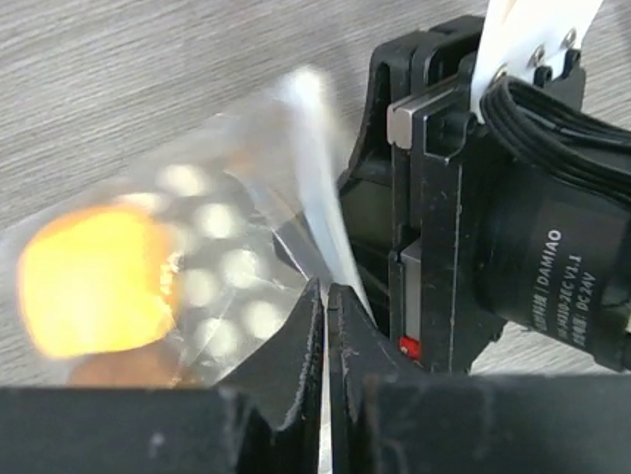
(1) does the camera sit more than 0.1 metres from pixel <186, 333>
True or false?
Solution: True
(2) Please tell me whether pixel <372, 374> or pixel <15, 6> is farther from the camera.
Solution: pixel <15, 6>
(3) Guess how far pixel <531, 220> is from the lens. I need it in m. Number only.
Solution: 0.13
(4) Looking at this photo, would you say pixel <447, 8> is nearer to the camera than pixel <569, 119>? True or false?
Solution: False
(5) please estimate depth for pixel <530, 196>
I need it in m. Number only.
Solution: 0.13
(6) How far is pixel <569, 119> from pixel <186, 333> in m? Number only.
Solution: 0.19
